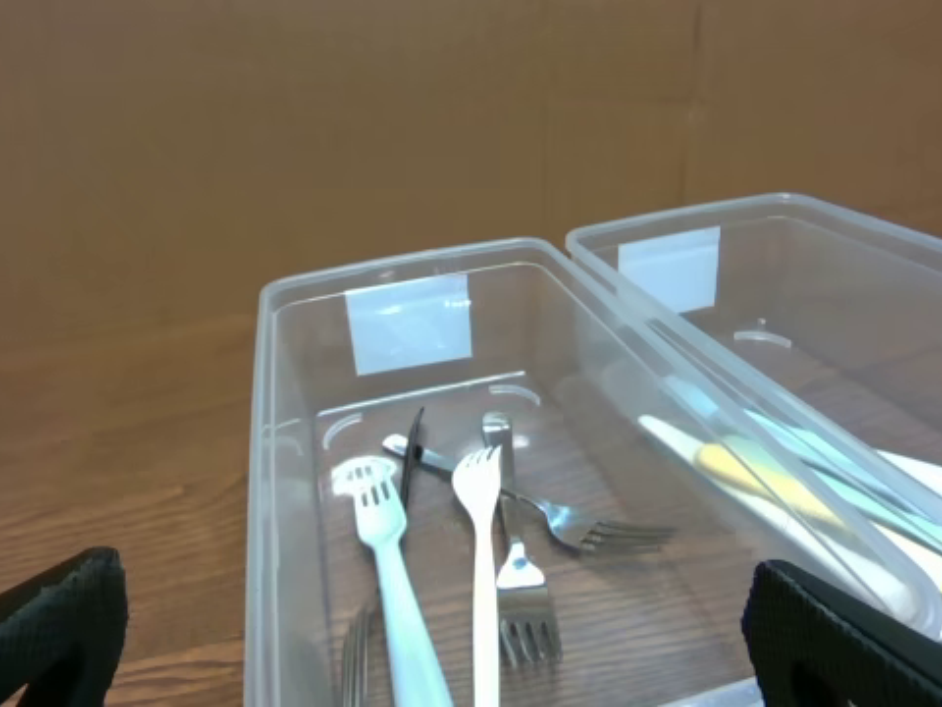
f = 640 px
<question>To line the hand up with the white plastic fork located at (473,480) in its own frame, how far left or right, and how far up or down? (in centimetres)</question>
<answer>Move the gripper 1.9 centimetres to the right and 14.5 centimetres down.</answer>
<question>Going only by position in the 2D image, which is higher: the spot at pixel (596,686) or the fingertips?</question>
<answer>In the 2D image, the fingertips appear higher than the spot at pixel (596,686).</answer>
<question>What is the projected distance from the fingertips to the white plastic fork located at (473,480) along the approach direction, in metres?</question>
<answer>0.216 metres or so.</answer>
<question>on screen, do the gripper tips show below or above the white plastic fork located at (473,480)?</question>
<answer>In the camera image, the gripper tips are below the white plastic fork located at (473,480).</answer>
